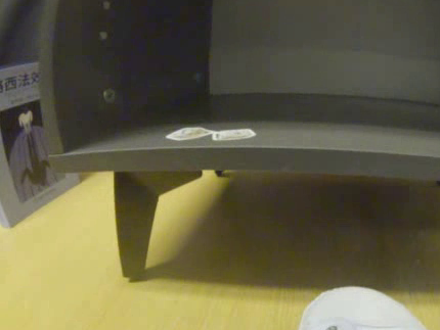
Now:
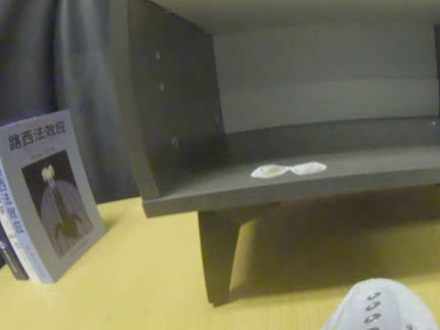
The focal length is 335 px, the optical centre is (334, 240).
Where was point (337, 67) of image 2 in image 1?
[345, 37]
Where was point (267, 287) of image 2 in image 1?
[195, 271]
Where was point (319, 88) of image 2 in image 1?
[321, 57]
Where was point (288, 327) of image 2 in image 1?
[187, 328]
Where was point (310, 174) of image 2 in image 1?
[230, 141]
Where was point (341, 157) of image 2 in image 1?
[293, 129]
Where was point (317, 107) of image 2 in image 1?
[315, 79]
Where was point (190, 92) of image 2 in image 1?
[158, 44]
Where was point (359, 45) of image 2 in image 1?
[376, 16]
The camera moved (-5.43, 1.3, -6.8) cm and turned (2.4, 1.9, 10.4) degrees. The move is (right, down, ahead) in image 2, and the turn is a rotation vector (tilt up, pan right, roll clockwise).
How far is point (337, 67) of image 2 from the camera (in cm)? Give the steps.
Match in image 1: (345, 37)
Lens distortion: too large to triangulate
Depth: about 43.4 cm
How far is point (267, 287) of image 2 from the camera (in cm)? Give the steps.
Match in image 1: (195, 271)
Lens distortion: too large to triangulate
Depth: about 31.7 cm
